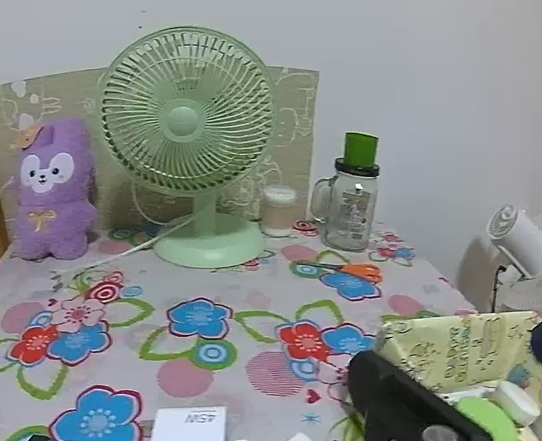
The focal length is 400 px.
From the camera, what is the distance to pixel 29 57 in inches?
20.66

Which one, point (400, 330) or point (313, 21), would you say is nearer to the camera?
point (400, 330)

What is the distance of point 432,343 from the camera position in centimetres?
29.8

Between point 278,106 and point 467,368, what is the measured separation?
1.680 feet

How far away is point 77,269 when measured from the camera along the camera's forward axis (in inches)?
20.36

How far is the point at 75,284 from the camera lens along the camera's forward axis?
0.479 m

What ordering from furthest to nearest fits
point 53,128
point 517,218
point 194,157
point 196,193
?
point 517,218 > point 53,128 > point 196,193 > point 194,157

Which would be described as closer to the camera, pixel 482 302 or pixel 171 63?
pixel 171 63

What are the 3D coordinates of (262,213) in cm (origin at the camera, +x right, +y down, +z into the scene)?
(-1.4, -1.1, 66.8)

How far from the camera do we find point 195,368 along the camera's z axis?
35.3cm

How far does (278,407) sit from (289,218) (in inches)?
15.13

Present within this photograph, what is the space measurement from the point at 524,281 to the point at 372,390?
85.7cm

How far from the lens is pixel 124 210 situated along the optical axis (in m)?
0.663

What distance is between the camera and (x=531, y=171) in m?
0.874

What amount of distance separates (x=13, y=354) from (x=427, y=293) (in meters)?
0.537

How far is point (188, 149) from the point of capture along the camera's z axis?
0.448 metres

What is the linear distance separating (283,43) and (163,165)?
33.7 centimetres

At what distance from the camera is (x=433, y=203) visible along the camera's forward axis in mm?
830

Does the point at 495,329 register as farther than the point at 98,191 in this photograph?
No

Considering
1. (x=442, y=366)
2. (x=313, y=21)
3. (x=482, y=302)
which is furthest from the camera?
(x=482, y=302)

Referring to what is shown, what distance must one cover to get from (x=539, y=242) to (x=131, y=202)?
0.814 m

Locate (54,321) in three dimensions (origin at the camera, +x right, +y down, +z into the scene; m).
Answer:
(-0.251, 0.108, 0.402)

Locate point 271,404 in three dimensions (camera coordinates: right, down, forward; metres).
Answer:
(0.003, 0.158, 0.319)
